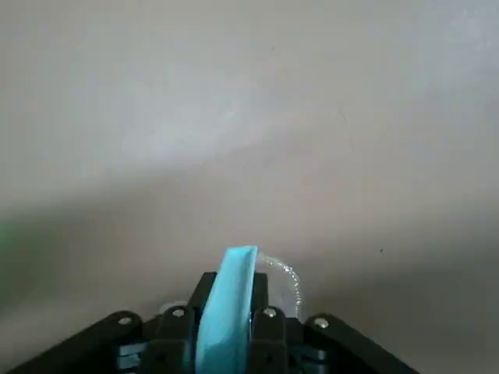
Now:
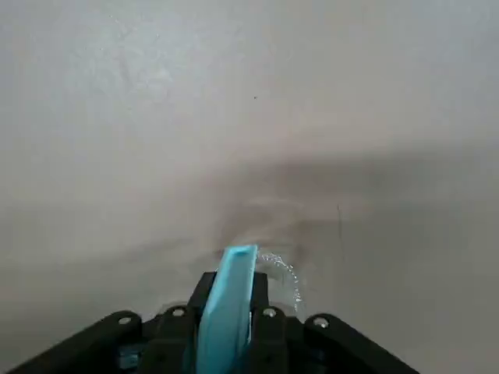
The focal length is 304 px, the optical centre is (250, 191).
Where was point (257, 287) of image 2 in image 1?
on the gripper
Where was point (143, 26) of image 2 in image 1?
[201, 23]
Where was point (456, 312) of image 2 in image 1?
[451, 177]
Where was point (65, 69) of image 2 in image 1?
[158, 56]
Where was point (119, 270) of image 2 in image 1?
[194, 183]
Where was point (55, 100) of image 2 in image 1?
[152, 75]
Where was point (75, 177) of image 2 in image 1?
[164, 120]
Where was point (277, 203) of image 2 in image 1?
[296, 114]
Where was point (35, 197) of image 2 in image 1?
[139, 139]
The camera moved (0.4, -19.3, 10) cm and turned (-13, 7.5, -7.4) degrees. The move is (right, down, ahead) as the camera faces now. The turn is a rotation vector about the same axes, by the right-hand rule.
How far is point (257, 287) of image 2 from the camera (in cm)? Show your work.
In image 1: it moves with the camera, so can't triangulate
Depth ≈ 13.3 cm
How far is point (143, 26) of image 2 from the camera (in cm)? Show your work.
In image 1: (201, 23)
Lens distortion: small
With the camera's turn undone = (201, 23) rotated by (13, -7.5, 7.4) degrees = (178, -98)
Parallax in y = -98 - 26 = -124 px
Pixels from centre = -98 - 191 = -289 px
Depth = (focal length * move down - pixels from centre * move ahead) / parallax = (304 * (-19.3) - (-289) * 10) / (-124) = (-5867.2 - (-2890)) / (-124) = -2977.2 / (-124) = 24.0 cm
